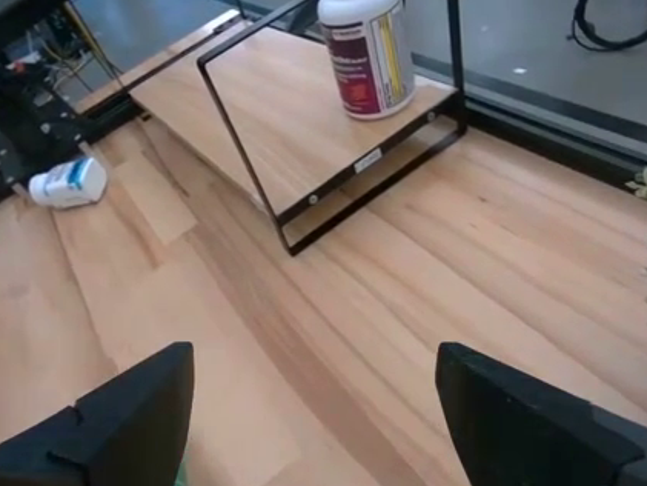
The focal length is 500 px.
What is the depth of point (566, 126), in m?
0.399
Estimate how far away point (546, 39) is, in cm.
197.0
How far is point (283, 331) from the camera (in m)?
0.380
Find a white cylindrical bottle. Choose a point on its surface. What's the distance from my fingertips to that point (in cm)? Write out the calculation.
Where the fingertips would meet: pixel (322, 359), depth: about 10.9 cm
White cylindrical bottle: pixel (361, 19), depth: about 37.0 cm
Forward = object depth - fingertip depth = 37.0 - 10.9 = 26.1 cm
Right of the fingertips: about 5.5 cm
Down from the fingertips: about -20.9 cm
Total distance = sqrt(forward^2 + right^2 + down^2) = sqrt(26.1^2 + 5.5^2 + (-20.9)^2) = 33.9 cm
